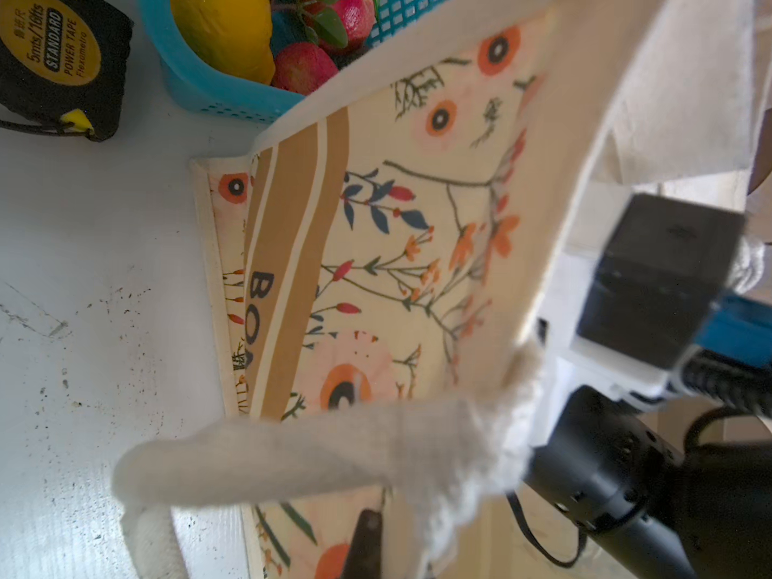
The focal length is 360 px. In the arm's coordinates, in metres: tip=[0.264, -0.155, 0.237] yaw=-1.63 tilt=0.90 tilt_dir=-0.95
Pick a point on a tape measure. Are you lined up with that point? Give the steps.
Tape measure: pixel (44, 52)
Where the gripper would land, going straight down: (345, 513)
Gap right in the image: about -0.065 m
Gap up in the image: about 0.187 m
Image right, in the arm's axes = (cos(yaw), sin(yaw)) = (cos(-1.63), sin(-1.63)) = (-0.059, -0.998)
Image up, in the arm's axes = (-sin(yaw), cos(yaw)) = (0.998, -0.059)
Move = gap right * image right + gap up * image up = -0.065 * (-0.059, -0.998) + 0.187 * (0.998, -0.059) = (0.190, 0.054) m
Target = tip + move = (0.264, -0.155) + (0.190, 0.054) = (0.454, -0.101) m
Length of the move = sqrt(0.190^2 + 0.054^2) = 0.198 m
Lined up (within 0.02 m)? 0.198 >= 0.02, so no
